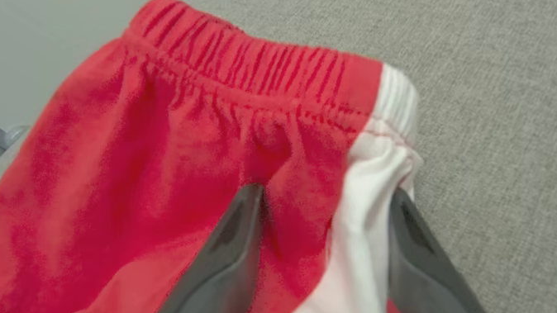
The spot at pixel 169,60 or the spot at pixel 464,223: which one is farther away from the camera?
The spot at pixel 464,223 is further.
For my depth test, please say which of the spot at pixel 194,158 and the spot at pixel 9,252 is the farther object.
The spot at pixel 9,252 is the more distant one.
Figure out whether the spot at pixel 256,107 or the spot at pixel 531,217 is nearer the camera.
The spot at pixel 256,107 is nearer the lens.
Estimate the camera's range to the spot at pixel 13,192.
Looks like 132 mm.
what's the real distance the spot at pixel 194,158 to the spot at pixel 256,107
About 25 mm.
